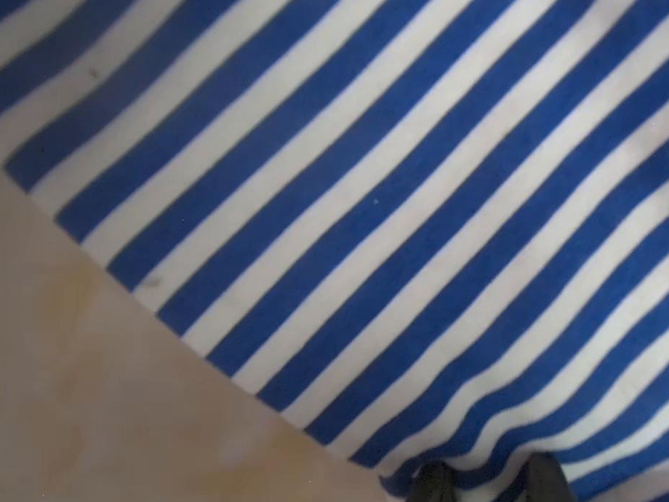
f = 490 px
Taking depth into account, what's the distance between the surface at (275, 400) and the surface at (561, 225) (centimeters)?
approx. 6 centimeters
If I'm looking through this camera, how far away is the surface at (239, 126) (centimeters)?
approx. 8 centimeters
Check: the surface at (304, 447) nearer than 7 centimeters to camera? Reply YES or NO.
NO
